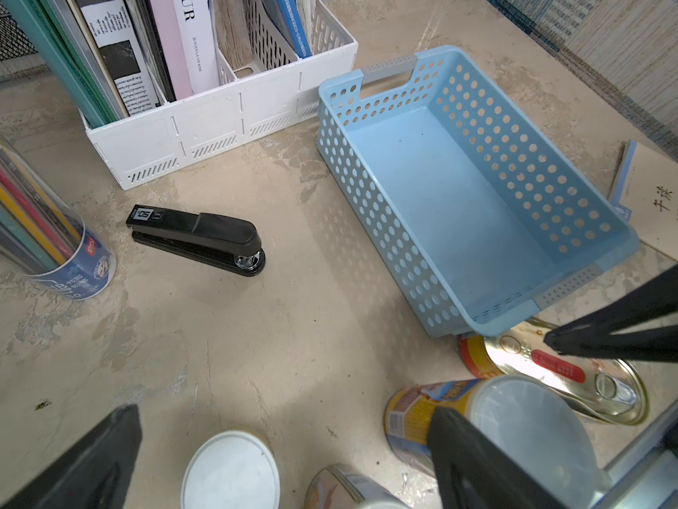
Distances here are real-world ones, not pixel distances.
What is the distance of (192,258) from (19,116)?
1.057 feet

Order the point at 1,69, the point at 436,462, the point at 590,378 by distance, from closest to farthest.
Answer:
the point at 436,462 < the point at 590,378 < the point at 1,69

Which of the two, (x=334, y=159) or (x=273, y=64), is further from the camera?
(x=273, y=64)

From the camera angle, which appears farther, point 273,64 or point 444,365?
point 273,64

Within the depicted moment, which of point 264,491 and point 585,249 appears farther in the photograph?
point 585,249

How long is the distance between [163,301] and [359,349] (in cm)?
20.9

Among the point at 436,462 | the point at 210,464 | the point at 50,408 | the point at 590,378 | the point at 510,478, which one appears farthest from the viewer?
the point at 590,378

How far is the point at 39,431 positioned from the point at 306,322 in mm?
256

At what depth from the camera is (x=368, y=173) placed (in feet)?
1.043

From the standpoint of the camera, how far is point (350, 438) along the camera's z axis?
0.291 meters

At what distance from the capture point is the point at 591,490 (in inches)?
7.15

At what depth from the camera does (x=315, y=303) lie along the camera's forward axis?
0.334m

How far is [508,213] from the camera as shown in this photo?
440 mm

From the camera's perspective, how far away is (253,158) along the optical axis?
39.1cm

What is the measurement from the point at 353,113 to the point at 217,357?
1.057 ft

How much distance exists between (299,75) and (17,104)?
0.395 meters

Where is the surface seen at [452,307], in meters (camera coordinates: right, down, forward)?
(0.094, 0.043, 0.286)

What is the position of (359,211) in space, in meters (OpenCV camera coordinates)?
(0.021, -0.049, 0.375)

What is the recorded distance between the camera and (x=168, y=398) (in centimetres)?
26.7

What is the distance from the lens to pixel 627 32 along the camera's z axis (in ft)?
1.967

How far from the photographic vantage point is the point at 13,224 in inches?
6.77

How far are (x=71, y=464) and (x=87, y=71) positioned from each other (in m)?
0.303

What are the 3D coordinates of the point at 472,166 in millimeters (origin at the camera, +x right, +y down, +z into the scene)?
(180, -115, 460)
